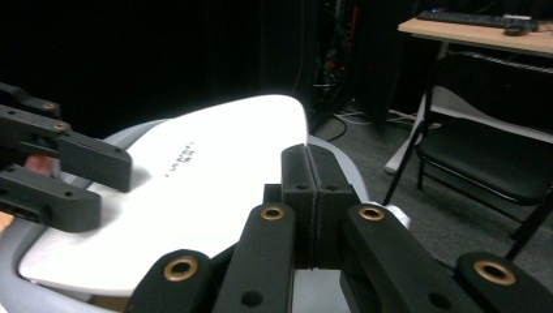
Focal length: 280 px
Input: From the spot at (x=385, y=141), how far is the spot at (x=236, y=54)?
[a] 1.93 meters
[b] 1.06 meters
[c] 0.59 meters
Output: b
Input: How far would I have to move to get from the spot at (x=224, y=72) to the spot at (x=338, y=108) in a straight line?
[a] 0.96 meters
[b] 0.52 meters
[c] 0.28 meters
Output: a
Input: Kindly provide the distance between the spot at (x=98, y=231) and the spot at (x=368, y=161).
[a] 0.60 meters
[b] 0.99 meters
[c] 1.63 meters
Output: c
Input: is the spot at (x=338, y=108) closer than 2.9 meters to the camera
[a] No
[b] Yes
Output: b
